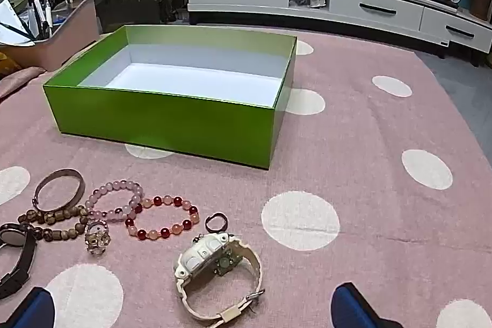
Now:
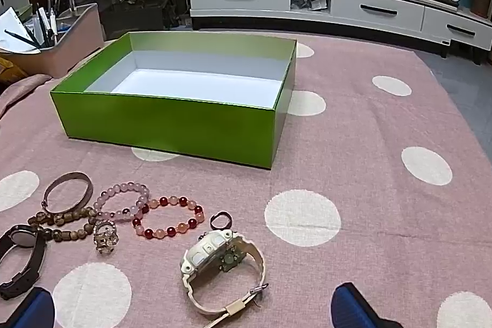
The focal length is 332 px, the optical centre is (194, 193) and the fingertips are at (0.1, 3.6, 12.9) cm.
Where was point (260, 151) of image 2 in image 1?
[257, 150]
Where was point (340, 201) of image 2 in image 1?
[339, 202]
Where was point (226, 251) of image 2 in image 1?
[222, 255]
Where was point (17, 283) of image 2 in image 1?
[6, 284]
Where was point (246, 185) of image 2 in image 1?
[242, 185]
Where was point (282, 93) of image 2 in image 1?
[282, 91]
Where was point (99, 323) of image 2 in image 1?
[89, 327]
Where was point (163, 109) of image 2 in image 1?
[158, 105]
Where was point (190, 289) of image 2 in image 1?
[184, 294]
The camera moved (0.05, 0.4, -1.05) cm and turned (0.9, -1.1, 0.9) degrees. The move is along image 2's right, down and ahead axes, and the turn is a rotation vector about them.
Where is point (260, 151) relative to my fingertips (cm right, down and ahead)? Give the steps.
Match in image 1: (257, 150)
Lens distortion: small
Without the rotation = (257, 150) rotated by (-0.9, 1.1, -0.9) degrees = (263, 154)
Parallax in x = 263 − 260 = 3 px, too small to triangulate
Estimated depth ≈ 32.8 cm
Right of the camera = (x − centre x) × depth ÷ focal length = (260 − 194) × 32.8 ÷ 332 = 6.5 cm
Down from the camera = (y − centre y) × depth ÷ focal length = (151 − 193) × 32.8 ÷ 332 = -4.1 cm
Offset = (right, down, depth) − fingertips = (6.5, -4.1, 32.8) − (0.1, 3.6, 12.9) = (6.4, -7.7, 19.9) cm
Between the fingers? no
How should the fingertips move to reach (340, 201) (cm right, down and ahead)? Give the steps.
Match in image 1: (339, 202)
Lens distortion: too large to triangulate
Estimated depth ≈ 30.3 cm
Right of the camera ≈ 14.3 cm
Down from the camera ≈ 0.8 cm
Offset = (right, down, depth) − fingertips = (14.3, 0.8, 30.3) − (0.1, 3.6, 12.9) = (14.2, -2.8, 17.4) cm
Between the fingers? no
